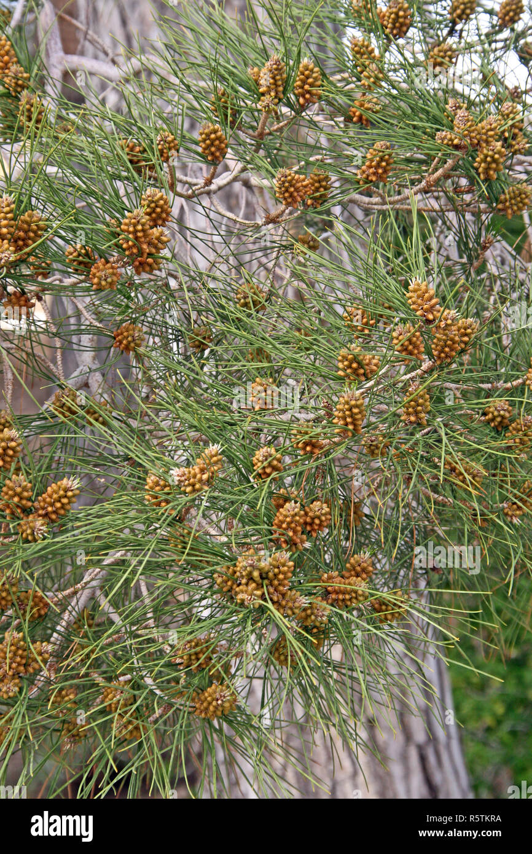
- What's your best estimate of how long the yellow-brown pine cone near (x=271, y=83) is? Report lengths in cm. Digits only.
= 4.0
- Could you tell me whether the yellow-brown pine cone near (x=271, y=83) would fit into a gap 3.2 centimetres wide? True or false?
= true
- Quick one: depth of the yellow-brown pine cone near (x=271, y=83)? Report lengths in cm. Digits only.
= 64.6
